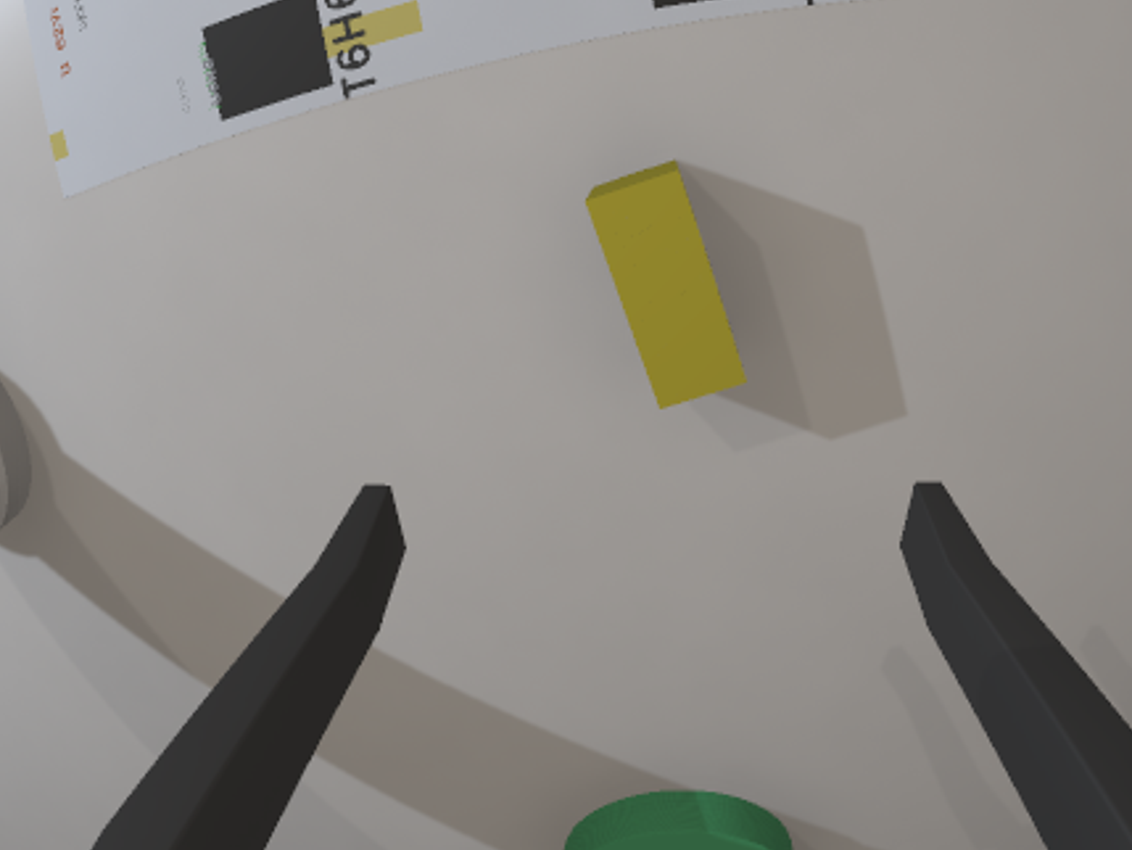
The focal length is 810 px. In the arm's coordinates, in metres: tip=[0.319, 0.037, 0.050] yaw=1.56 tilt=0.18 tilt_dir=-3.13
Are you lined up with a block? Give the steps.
Block: pixel (666, 283)
Where the gripper would land: (652, 299)
Error right in the image ~ 0.004 m
Error up in the image ~ 0.004 m
Image right, in the arm's axes = (cos(yaw), sin(yaw)) = (cos(1.56), sin(1.56)) = (0.011, 1.000)
Image up, in the arm's axes = (-sin(yaw), cos(yaw)) = (-1.000, 0.011)
Move = error right * image right + error up * image up = 0.004 * (0.011, 1.000) + 0.004 * (-1.000, 0.011) = (-0.004, 0.004) m
Target = tip + move = (0.319, 0.037) + (-0.004, 0.004) = (0.315, 0.041) m
Length of the move = sqrt((-0.004)**2 + 0.004**2) = 0.006 m
Lined up (within 0.02 m)? 0.006 < 0.02, so yes
